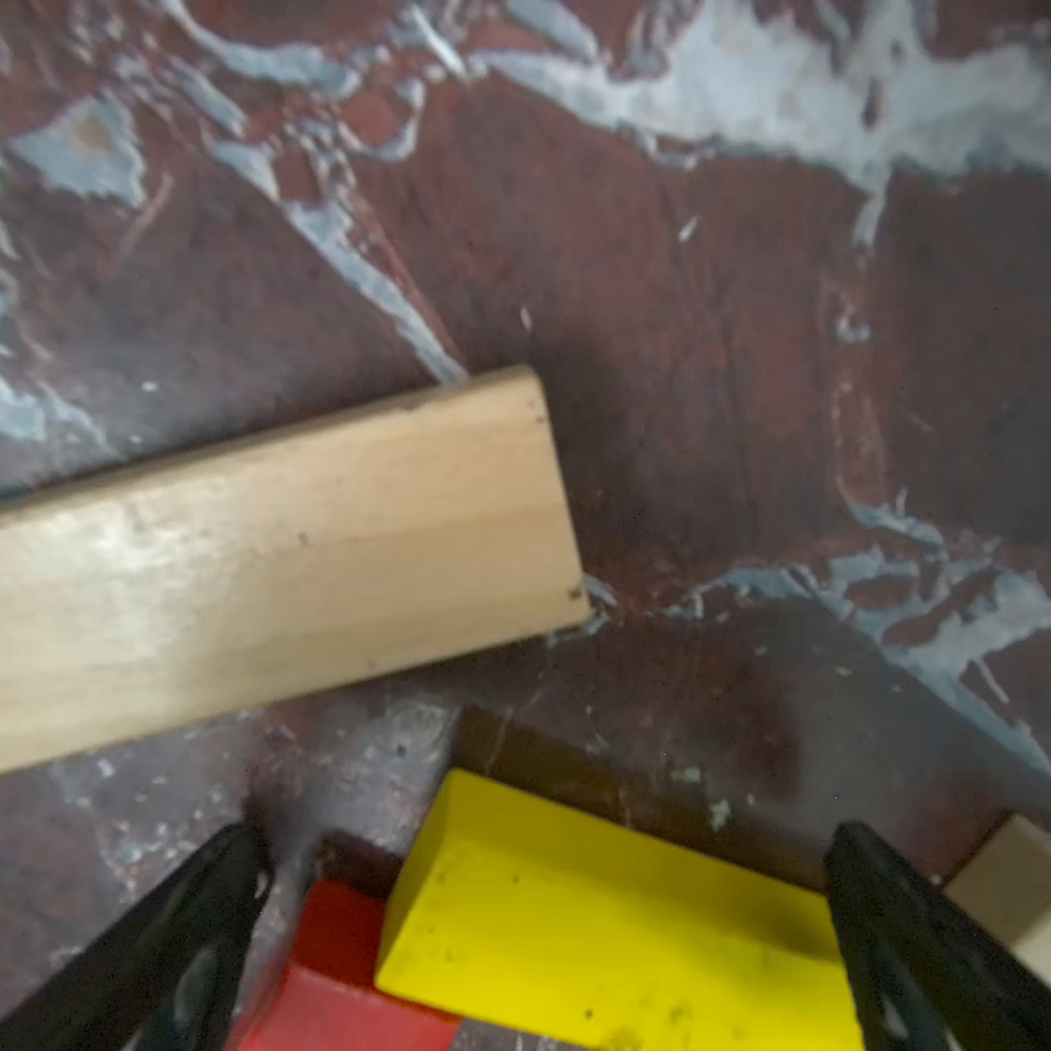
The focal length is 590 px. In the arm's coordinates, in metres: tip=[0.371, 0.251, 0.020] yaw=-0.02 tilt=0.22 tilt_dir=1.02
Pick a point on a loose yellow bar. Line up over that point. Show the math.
Loose yellow bar: pixel (612, 927)
Spot straight below the gripper: (543, 852)
Gap right in the image ≈ 0.010 m
Gap up in the image ≈ -0.007 m
Image right, in the arm's axes = (cos(yaw), sin(yaw)) = (cos(-0.02), sin(-0.02)) = (1.000, -0.020)
Image up, in the arm's axes = (-sin(yaw), cos(yaw)) = (0.020, 1.000)
Move = gap right × image right + gap up × image up = 0.010 × (1.000, -0.020) + (-0.007) × (0.020, 1.000) = (0.010, -0.007) m
New position = tip + move = (0.371, 0.251) + (0.010, -0.007) = (0.381, 0.244) m
Length of the move = √(0.010² + (-0.007)²) = 0.012 m
Lined up to begin with (within 0.02 m)? 0.012 < 0.02, so yes
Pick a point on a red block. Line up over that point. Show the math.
Red block: pixel (342, 991)
Spot straight below the gripper: (543, 852)
Gap right in the image ≈ -0.031 m
Gap up in the image ≈ -0.015 m
Image right, in the arm's axes = (cos(yaw), sin(yaw)) = (cos(-0.02), sin(-0.02)) = (1.000, -0.020)
Image up, in the arm's axes = (-sin(yaw), cos(yaw)) = (0.020, 1.000)
Move = gap right × image right + gap up × image up = -0.031 × (1.000, -0.020) + (-0.015) × (0.020, 1.000) = (-0.031, -0.014) m
New position = tip + move = (0.371, 0.251) + (-0.031, -0.014) = (0.340, 0.237) m
Length of the move = √((-0.031)² + (-0.014)²) = 0.034 m
Lined up to begin with (within 0.02 m)? 0.034 ≥ 0.02, so no
